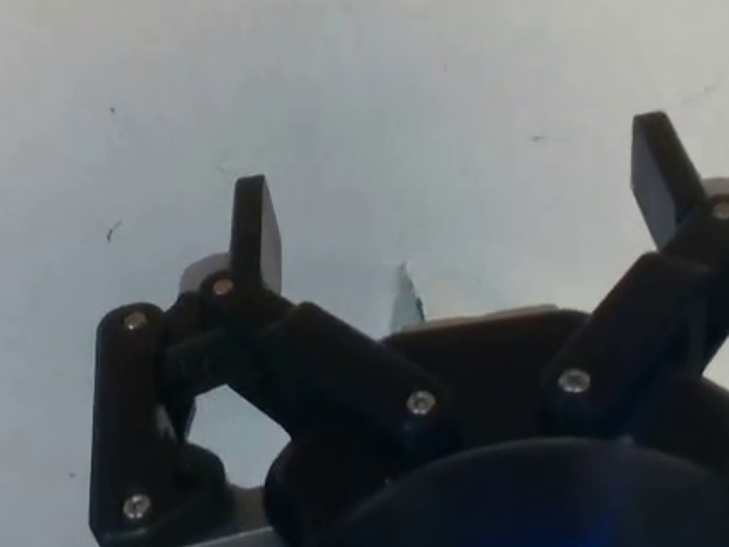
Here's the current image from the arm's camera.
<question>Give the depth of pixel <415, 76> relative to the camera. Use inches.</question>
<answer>Approximately 19 in</answer>
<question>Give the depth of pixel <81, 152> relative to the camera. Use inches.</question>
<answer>Approximately 20 in</answer>
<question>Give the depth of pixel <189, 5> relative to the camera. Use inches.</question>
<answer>Approximately 18 in</answer>
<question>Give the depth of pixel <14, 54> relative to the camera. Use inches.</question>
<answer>Approximately 19 in</answer>
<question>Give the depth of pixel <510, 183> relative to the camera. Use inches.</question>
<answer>Approximately 20 in</answer>
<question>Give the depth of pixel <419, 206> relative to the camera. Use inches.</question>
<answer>Approximately 21 in</answer>
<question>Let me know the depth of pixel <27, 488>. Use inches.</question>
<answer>Approximately 27 in</answer>
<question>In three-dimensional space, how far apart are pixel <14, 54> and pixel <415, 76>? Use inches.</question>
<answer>Approximately 7 in</answer>
